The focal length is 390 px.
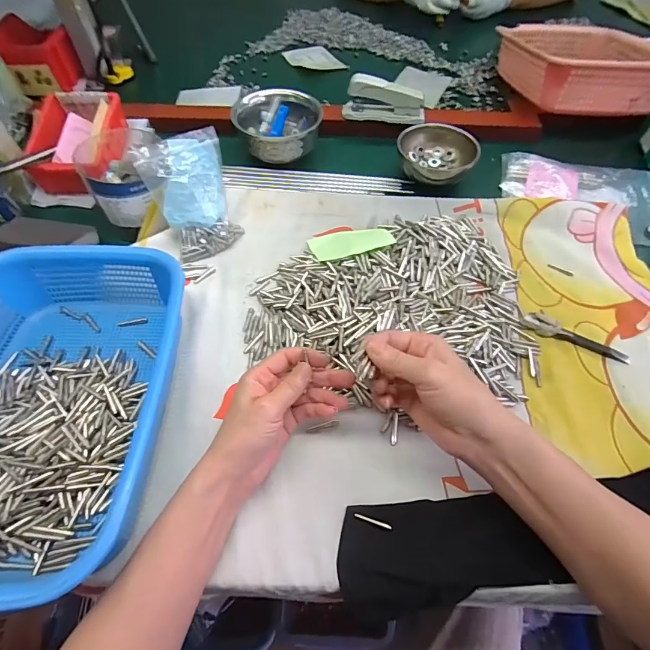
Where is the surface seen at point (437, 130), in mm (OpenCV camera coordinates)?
(156, -271, 543)

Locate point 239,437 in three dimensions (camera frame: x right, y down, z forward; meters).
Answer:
(-0.063, 0.083, 0.288)

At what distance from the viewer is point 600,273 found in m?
0.46

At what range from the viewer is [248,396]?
30.8cm

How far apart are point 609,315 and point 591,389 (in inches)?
3.99

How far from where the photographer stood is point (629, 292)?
0.44m

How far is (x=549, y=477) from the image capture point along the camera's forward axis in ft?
0.84

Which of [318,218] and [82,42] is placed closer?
[318,218]

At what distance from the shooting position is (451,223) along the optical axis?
19.39 inches

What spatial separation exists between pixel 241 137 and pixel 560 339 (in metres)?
0.47

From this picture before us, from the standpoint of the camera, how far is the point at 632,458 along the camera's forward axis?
1.103 ft

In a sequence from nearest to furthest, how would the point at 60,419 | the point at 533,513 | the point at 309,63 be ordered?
the point at 533,513
the point at 60,419
the point at 309,63

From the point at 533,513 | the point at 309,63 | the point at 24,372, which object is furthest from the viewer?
the point at 309,63

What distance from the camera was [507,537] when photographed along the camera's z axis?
301 millimetres

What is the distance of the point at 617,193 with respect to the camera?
0.54 meters

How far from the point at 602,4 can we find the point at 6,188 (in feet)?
4.18

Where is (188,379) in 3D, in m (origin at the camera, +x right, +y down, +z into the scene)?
(-0.132, 0.053, 0.378)

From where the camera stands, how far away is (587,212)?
19.39 inches

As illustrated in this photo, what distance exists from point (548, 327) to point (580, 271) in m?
0.11

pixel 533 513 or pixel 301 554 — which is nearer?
pixel 533 513

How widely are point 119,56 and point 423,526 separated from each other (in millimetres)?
883

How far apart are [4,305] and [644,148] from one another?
87.1cm
